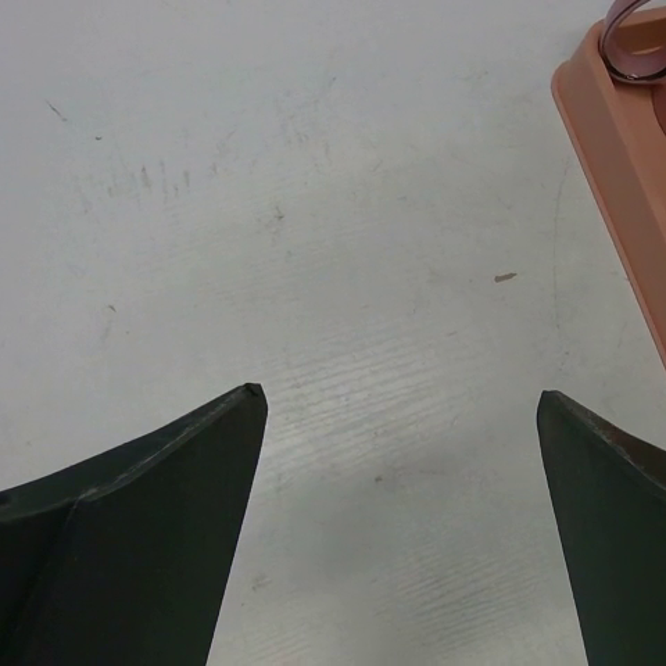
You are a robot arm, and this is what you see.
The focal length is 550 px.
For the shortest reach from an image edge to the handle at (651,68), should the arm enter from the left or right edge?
Right.
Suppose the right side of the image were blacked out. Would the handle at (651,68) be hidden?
Yes.
